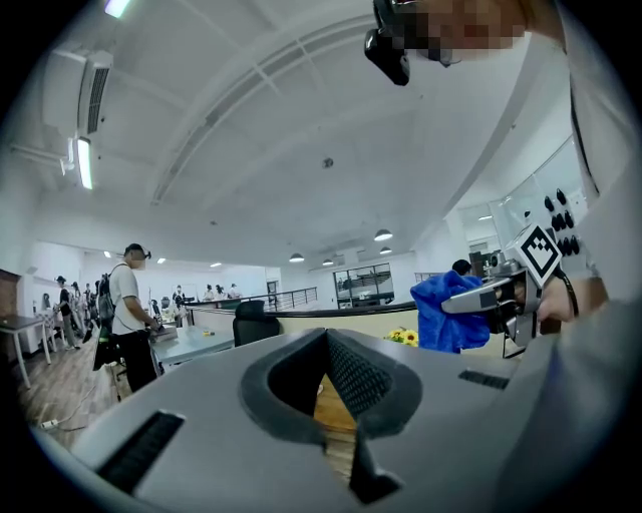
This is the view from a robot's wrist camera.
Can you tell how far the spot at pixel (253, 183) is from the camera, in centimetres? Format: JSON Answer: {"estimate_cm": 291.8}
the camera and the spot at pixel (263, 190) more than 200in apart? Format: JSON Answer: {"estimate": false}
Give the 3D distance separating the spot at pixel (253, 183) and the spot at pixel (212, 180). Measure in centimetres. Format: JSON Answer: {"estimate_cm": 87.6}
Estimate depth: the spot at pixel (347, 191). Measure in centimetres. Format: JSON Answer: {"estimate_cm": 341.2}
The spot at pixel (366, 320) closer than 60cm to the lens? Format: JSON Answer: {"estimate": false}
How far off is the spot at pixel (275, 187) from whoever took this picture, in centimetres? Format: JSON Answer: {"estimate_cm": 313.2}
